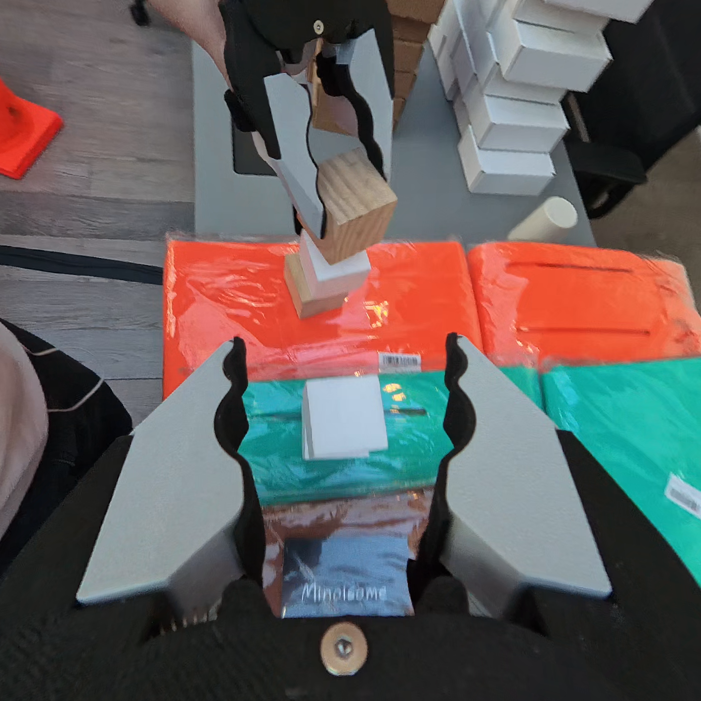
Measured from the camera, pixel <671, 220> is 1999 mm away.
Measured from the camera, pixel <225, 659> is 47 mm away.
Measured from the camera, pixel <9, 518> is 305 mm away.
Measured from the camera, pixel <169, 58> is 1686 mm away.
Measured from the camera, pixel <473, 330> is 474 mm away.
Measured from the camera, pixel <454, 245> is 494 mm away.
